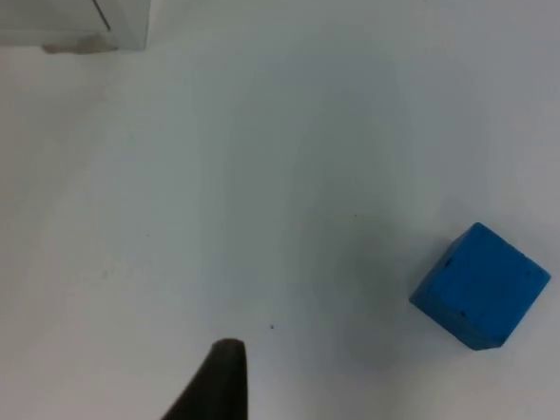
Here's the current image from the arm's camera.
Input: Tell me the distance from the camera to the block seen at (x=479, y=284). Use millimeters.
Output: 310
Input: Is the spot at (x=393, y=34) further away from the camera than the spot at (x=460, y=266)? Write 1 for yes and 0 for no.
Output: 1
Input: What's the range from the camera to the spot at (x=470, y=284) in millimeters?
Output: 311
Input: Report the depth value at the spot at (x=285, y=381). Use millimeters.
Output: 347
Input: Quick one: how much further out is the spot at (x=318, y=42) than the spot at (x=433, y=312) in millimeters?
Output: 73
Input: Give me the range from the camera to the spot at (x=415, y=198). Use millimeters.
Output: 379
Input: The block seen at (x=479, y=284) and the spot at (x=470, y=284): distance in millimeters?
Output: 5
